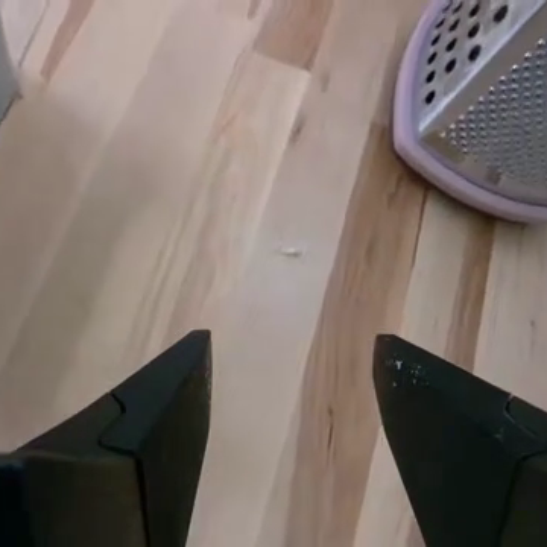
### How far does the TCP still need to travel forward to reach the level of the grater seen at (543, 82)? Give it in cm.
15.1

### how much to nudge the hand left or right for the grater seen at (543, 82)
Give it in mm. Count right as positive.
+126

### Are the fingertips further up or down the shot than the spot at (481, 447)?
up

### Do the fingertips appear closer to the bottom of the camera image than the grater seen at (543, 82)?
yes

